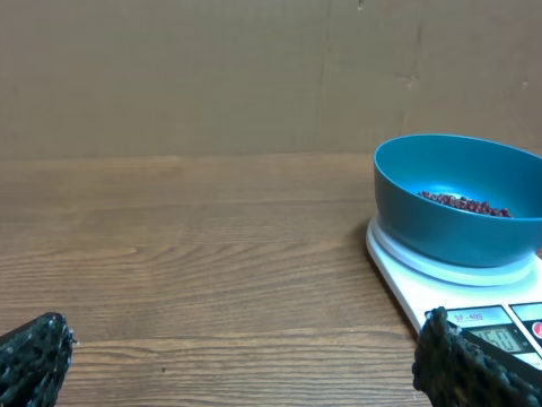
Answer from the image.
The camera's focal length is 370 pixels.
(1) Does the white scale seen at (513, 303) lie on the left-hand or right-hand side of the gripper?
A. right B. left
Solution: A
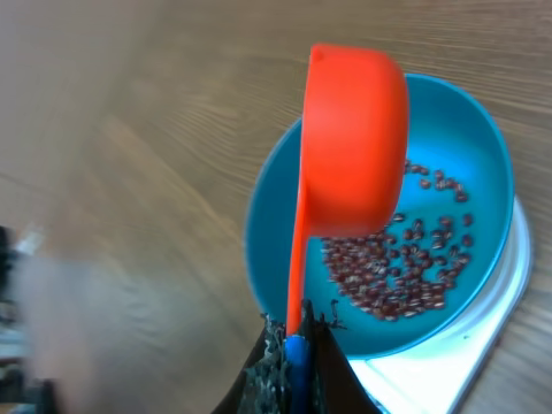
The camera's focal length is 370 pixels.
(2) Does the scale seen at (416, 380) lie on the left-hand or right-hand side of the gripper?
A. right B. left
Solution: A
